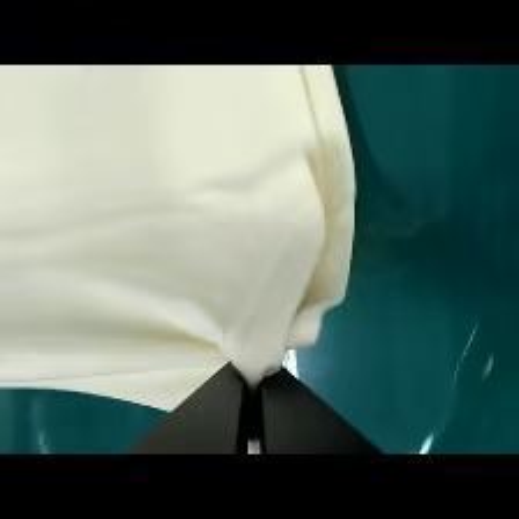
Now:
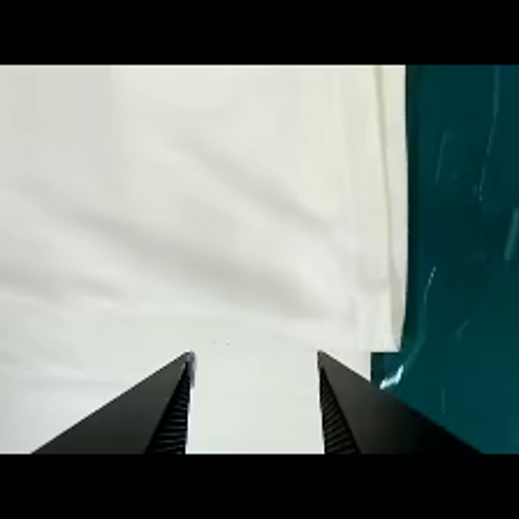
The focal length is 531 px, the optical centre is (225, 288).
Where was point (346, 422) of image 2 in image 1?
on the gripper
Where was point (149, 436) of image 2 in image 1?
on the gripper
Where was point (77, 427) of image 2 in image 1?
on the gripper
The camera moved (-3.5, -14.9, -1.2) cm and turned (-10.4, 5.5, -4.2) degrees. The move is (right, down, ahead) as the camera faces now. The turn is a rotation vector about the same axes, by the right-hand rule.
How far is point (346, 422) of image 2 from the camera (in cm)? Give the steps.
In image 1: it moves with the camera, so can't triangulate
Depth ≈ 12.9 cm
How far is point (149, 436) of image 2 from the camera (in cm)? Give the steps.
In image 1: it moves with the camera, so can't triangulate
Depth ≈ 12.1 cm
